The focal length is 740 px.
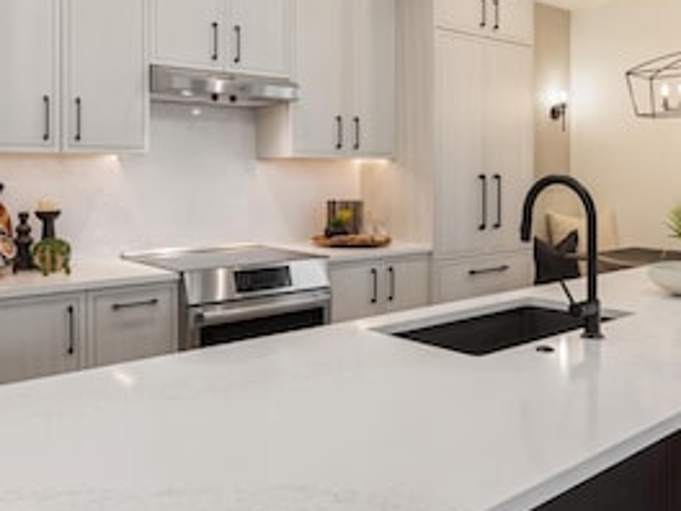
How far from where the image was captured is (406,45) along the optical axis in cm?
398

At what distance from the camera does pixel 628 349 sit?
174 cm

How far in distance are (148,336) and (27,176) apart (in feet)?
3.02

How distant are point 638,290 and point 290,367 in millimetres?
1526

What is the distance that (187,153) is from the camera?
3666 mm

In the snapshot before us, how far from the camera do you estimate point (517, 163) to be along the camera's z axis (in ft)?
14.3

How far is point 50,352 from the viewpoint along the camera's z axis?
8.90ft

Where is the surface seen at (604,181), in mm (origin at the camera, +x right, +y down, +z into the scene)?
(2011, -570, 5509)

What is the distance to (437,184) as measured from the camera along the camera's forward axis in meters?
3.91

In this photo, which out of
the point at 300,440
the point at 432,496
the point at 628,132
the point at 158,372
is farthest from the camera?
the point at 628,132

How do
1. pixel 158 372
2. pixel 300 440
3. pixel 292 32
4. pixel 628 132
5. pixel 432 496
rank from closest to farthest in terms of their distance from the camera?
pixel 432 496 < pixel 300 440 < pixel 158 372 < pixel 292 32 < pixel 628 132

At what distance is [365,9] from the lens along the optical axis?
12.8 feet

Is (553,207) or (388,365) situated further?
(553,207)

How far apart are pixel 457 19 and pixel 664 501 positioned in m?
2.80

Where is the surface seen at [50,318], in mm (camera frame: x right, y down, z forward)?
(-1019, 211, 2704)

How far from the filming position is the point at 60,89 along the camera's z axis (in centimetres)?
293

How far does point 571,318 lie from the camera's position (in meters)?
2.24

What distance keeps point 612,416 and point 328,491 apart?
1.82 ft

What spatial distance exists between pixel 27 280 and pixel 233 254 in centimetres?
95

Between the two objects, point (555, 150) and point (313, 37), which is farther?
point (555, 150)

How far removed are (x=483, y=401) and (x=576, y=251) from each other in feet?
12.6

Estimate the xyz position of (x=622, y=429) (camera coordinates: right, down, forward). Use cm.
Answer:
(46, 28, 122)

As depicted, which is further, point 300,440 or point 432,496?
point 300,440
